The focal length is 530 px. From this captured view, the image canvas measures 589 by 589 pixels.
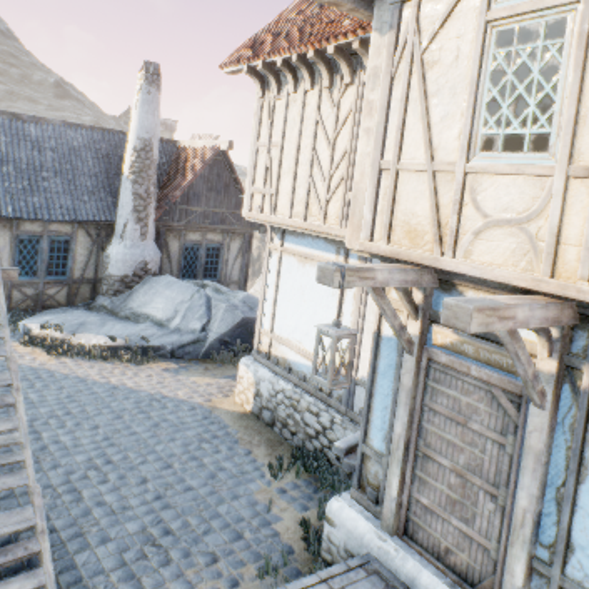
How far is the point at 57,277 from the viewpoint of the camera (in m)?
16.4

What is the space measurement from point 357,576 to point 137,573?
2.60m

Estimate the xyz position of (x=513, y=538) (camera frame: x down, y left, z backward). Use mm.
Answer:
(2093, -1915, -5017)

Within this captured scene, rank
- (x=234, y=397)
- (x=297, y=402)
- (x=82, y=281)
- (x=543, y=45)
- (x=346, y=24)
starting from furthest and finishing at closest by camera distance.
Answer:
(x=82, y=281) → (x=234, y=397) → (x=297, y=402) → (x=346, y=24) → (x=543, y=45)

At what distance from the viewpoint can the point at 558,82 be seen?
437cm

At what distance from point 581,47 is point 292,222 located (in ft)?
18.9

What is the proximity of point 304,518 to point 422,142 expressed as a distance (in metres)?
5.26

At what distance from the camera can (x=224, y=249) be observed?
1935 cm

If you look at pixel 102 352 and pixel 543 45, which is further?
pixel 102 352

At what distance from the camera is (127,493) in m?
8.14

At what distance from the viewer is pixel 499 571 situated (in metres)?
5.22

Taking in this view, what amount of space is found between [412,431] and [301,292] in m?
4.70

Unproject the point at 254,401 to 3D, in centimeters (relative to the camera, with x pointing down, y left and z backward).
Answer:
(211, 83, -1129)

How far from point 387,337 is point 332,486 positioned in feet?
11.7

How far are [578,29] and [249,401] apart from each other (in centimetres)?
907

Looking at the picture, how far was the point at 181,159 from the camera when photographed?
19.0 m

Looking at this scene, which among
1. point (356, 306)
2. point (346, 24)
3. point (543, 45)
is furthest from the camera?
point (356, 306)

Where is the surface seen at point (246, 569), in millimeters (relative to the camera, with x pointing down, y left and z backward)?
(3279, 593, -6937)

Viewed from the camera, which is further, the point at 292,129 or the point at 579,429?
the point at 292,129

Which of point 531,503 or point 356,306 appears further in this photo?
point 356,306

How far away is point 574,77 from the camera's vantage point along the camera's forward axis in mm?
4218

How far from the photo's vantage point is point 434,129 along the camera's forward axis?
543cm

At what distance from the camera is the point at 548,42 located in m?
4.41
